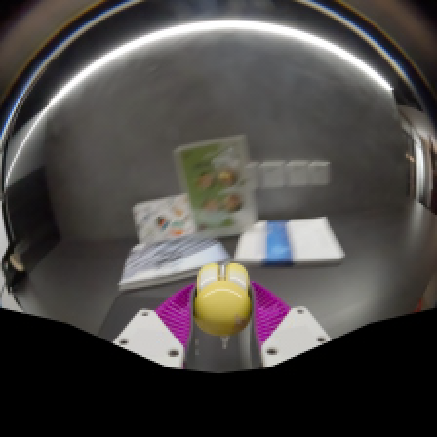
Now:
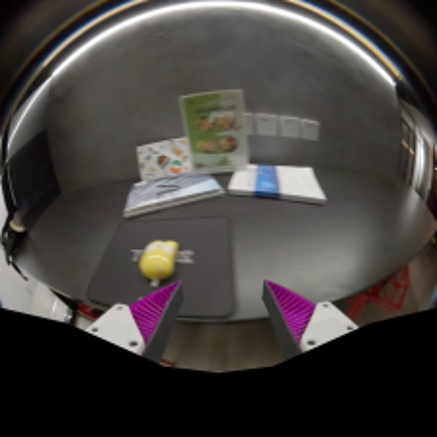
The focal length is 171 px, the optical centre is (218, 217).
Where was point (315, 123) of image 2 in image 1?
[324, 165]
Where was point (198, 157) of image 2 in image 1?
[200, 216]
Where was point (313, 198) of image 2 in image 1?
[329, 258]
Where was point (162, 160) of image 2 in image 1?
[162, 221]
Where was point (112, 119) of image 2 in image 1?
[107, 171]
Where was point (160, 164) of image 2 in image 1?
[160, 225]
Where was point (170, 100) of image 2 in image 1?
[167, 152]
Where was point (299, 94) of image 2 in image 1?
[306, 133]
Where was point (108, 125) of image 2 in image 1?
[103, 178]
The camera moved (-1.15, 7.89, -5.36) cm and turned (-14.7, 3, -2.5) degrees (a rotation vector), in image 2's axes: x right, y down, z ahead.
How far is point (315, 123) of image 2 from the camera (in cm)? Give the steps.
Same point in image 1: (324, 165)
Lens distortion: too large to triangulate
Estimated depth ≈ 56.5 cm
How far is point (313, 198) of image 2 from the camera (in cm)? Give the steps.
Same point in image 1: (329, 258)
Lens distortion: too large to triangulate
Estimated depth ≈ 45.2 cm
